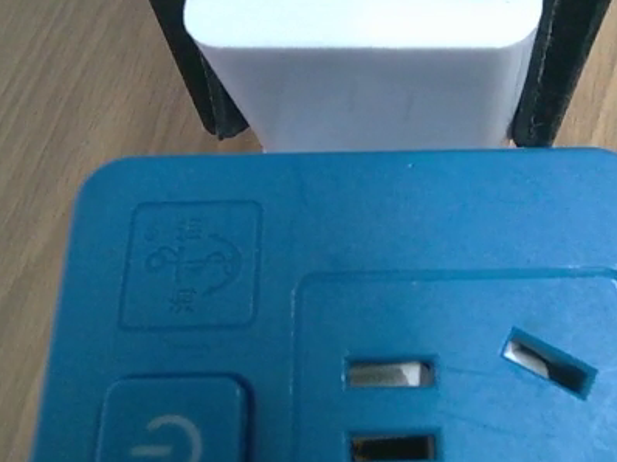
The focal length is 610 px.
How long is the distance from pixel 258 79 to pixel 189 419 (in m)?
0.06

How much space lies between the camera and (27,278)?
16.7cm

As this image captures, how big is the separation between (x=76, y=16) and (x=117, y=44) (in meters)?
0.02

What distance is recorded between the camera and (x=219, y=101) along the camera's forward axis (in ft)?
0.35

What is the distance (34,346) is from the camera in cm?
16.0

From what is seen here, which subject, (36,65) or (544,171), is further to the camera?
(36,65)

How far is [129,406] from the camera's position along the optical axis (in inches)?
2.11

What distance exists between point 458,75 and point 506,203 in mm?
32

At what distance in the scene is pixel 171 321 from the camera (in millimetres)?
57

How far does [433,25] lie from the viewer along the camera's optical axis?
0.08m

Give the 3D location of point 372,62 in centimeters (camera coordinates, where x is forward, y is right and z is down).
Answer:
(8.4, 0.9, -2.3)

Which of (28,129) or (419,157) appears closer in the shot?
(419,157)

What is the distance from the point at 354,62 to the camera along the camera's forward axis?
84 millimetres

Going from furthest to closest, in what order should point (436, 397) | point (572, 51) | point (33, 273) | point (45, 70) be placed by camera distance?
point (45, 70) → point (33, 273) → point (572, 51) → point (436, 397)

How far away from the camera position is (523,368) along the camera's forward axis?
0.05 meters

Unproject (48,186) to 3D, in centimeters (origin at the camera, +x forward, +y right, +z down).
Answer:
(17.5, -7.1, -1.2)

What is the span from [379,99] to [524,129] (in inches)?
1.06

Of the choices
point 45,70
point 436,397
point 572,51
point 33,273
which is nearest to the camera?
point 436,397

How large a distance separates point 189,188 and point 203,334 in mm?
15

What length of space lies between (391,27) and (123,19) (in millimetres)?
136

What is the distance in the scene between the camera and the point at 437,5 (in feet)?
0.26

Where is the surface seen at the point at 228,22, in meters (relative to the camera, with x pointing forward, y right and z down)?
(0.085, -0.011, -0.029)

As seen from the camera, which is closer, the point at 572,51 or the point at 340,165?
the point at 340,165
